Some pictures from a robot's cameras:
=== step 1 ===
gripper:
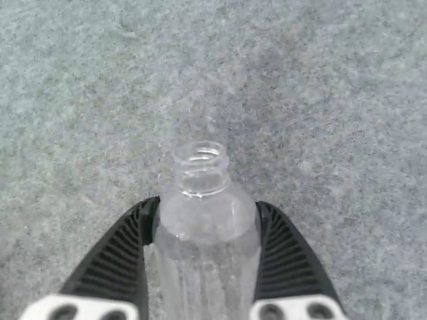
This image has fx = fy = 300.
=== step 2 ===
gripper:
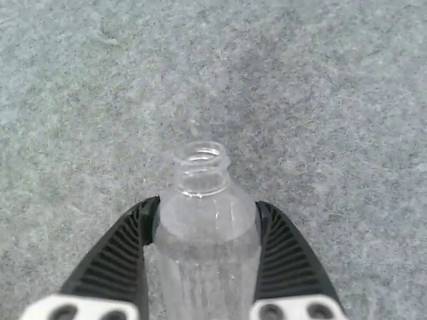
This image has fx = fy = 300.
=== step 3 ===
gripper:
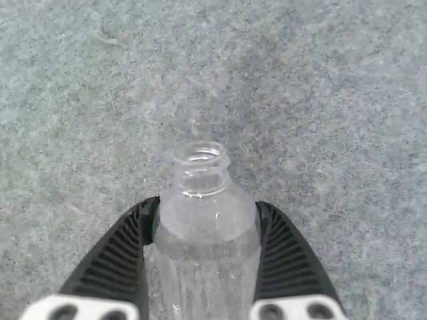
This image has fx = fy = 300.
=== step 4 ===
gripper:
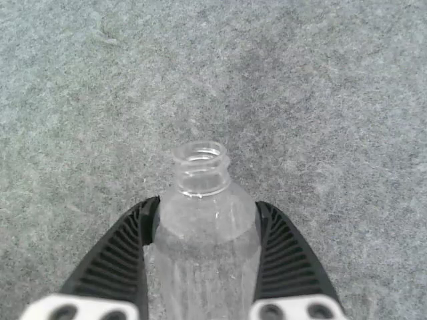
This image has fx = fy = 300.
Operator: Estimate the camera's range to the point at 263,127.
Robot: 8.2 inches.
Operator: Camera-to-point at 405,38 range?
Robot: 8.4 inches.
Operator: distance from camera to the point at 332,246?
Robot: 7.2 inches.
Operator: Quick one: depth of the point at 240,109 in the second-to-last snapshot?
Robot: 8.5 inches.
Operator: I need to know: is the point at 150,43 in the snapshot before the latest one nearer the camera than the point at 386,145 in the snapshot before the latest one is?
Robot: No.
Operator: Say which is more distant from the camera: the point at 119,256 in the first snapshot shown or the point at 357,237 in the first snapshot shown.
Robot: The point at 357,237 in the first snapshot shown.
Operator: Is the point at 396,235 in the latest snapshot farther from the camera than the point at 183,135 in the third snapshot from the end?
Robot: No.
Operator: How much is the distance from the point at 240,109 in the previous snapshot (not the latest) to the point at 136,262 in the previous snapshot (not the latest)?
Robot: 5.6 inches.
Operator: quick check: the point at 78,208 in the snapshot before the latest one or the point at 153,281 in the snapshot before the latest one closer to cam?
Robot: The point at 153,281 in the snapshot before the latest one.
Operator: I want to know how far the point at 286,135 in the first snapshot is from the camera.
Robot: 8.1 inches.
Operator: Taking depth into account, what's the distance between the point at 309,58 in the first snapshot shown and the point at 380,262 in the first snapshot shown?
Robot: 5.7 inches.
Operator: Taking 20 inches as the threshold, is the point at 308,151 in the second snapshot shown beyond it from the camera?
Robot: No.
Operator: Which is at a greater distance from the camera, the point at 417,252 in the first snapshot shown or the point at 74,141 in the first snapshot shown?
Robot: The point at 74,141 in the first snapshot shown.
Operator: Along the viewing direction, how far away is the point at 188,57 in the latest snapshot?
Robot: 9.2 inches.
